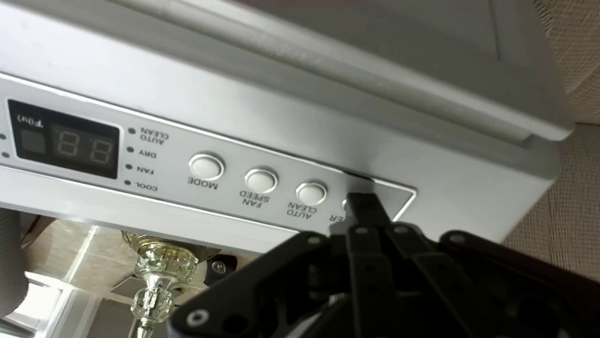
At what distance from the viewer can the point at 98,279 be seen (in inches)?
36.45

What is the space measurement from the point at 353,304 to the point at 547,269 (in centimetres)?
6.5

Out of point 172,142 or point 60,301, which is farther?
point 60,301

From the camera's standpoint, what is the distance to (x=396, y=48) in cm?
14.6

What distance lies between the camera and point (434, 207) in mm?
180

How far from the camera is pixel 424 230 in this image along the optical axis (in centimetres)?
19.1

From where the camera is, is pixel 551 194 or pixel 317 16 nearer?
pixel 317 16

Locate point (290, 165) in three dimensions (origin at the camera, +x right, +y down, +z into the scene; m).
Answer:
(-0.005, -0.003, 0.157)

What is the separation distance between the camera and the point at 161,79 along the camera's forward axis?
0.424ft

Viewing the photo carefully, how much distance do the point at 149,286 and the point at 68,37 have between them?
1.939ft

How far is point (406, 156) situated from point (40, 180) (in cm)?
16.7

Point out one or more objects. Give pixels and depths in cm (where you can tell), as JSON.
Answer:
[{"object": "display", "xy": [63, 139], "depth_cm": 14.3}, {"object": "end button", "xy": [344, 205]}]

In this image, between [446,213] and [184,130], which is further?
[446,213]

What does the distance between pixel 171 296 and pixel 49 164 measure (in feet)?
1.770

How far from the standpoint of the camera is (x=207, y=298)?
92mm

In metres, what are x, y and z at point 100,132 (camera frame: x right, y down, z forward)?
(-0.083, -0.016, 0.142)

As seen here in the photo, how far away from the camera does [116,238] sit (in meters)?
0.747

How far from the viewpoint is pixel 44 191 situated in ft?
0.528
